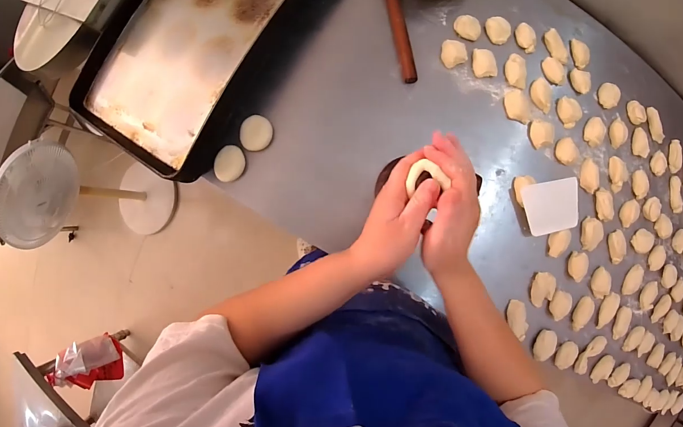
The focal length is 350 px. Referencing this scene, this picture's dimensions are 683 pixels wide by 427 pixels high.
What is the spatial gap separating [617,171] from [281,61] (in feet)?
2.381

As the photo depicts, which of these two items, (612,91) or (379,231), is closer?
(379,231)

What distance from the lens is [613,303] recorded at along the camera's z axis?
540 millimetres

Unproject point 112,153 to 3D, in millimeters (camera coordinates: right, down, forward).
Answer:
(-1011, -257, 1263)

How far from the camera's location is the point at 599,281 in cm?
54.4

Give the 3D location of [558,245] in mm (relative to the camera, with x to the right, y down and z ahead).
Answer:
(403, 62, 554)

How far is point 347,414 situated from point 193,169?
1.634 feet

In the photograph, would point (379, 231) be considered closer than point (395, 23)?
Yes

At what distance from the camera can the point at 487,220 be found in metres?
0.600

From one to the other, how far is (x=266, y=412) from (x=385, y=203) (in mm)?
222

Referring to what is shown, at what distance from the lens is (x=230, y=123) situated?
1.976 feet

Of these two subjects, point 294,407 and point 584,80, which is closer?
point 294,407

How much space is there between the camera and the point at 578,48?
1.846 feet

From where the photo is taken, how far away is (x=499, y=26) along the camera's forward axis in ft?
1.890

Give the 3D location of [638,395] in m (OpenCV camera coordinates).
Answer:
(0.716, 0.458, 0.526)

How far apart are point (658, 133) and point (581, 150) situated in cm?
25.2

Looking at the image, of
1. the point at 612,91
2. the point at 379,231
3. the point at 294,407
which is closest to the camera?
the point at 294,407

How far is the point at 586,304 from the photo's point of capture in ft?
1.816

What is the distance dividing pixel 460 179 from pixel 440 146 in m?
0.045

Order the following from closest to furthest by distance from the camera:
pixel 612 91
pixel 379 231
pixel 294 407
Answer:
pixel 294 407, pixel 379 231, pixel 612 91

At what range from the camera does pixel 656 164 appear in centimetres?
53.4

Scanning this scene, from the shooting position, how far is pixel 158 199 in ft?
4.479

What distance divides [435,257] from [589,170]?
46.4cm
